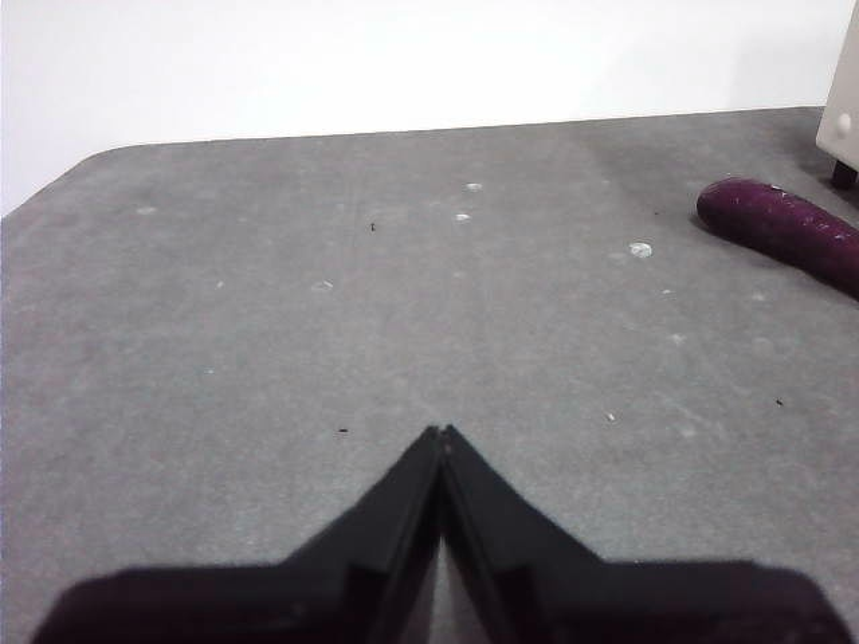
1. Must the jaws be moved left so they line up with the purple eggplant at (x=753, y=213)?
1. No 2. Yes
1
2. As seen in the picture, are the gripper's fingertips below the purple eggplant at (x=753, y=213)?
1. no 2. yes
2
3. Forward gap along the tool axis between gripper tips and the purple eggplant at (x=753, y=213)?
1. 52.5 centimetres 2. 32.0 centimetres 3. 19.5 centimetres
2
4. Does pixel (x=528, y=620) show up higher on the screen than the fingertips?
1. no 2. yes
1
